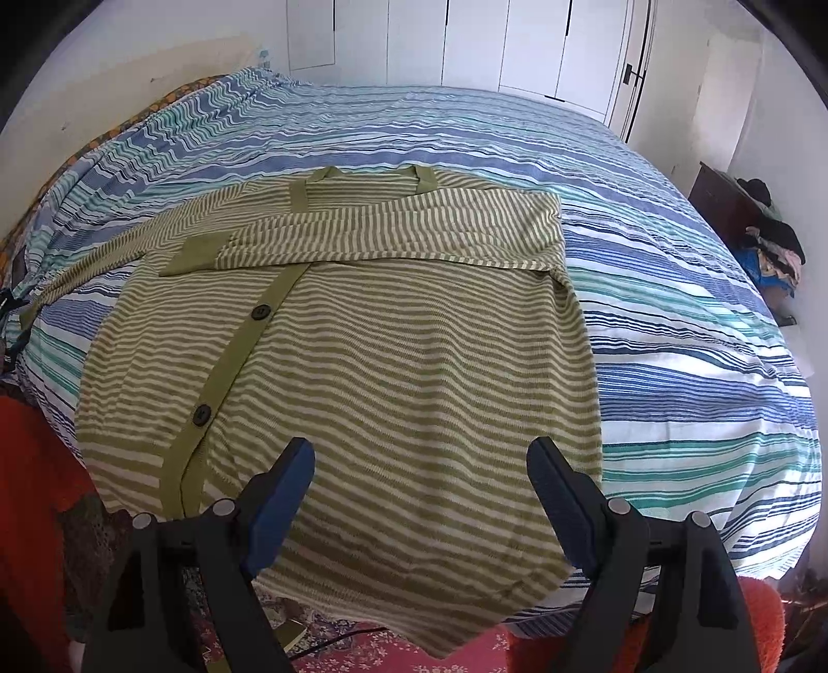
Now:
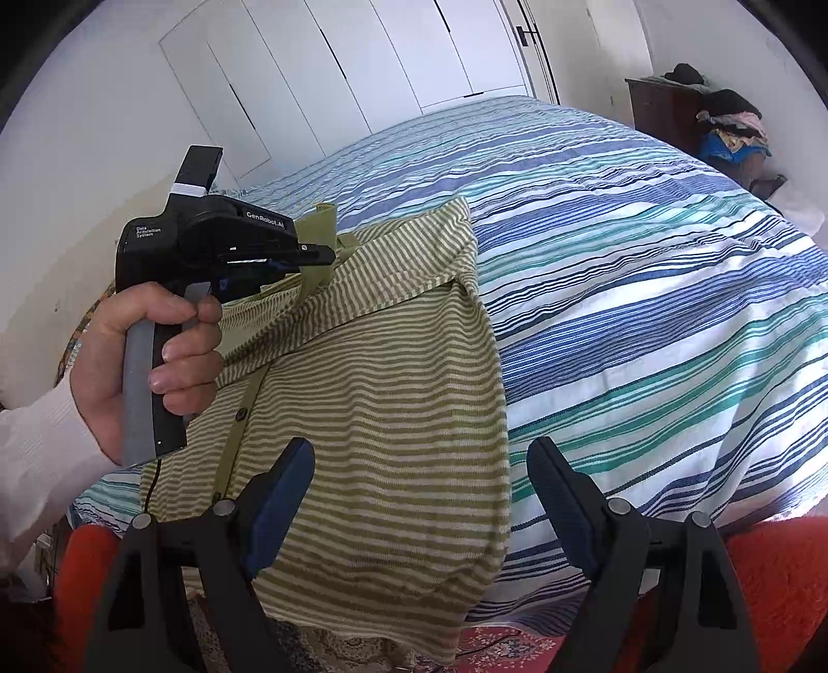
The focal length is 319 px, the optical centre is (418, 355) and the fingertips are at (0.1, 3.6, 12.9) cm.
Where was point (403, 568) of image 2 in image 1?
[476, 566]
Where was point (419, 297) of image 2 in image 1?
[508, 271]
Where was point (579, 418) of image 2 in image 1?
[646, 455]
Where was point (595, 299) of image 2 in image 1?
[666, 356]
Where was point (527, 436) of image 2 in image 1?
[607, 456]
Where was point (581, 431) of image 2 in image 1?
[647, 467]
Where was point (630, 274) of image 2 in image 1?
[691, 348]
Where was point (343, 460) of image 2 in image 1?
[419, 422]
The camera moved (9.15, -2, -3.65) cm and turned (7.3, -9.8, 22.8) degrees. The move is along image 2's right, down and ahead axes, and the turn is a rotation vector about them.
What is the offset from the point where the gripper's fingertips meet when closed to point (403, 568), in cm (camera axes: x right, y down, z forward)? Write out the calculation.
Match in image 1: (476, 566)
Lens distortion: too large to triangulate
Estimated depth ≈ 13.8 cm
Right of the camera ≈ -0.8 cm
Down from the camera ≈ 11.0 cm
From the fingertips = (right, down, depth) - fingertips = (-0.8, 11.0, 13.8) - (0.1, 3.6, 12.9) = (-0.9, 7.4, 0.9) cm
Between the fingers? no
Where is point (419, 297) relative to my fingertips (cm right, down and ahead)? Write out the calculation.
Match in image 1: (508, 271)
Lens distortion: small
With the camera's turn undone = (508, 271) rotated by (-7.3, 9.8, -22.8) degrees = (531, 269)
Shift in x = 531 - 419 = 112 px
Pixels from centre = 531 - 418 = 113 px
Depth = (focal length × move right - pixels from centre × move ahead) / shift = (319 × 9.15 - 113 × (-3.65)) / 112 = (2918.85 - (-412.45)) / 112 = 3331.3 / 112 = 29.7 cm
Right of the camera = (x - centre x) × depth / focal length = (419 - 418) × 29.7 / 319 = 0.1 cm
Down from the camera = (y - centre y) × depth / focal length = (297 - 355) × 29.7 / 319 = -5.4 cm
From the fingertips = (right, down, depth) - fingertips = (0.1, -5.4, 29.7) - (0.1, 3.6, 12.9) = (0.0, -9.0, 16.8) cm
Between the fingers? no
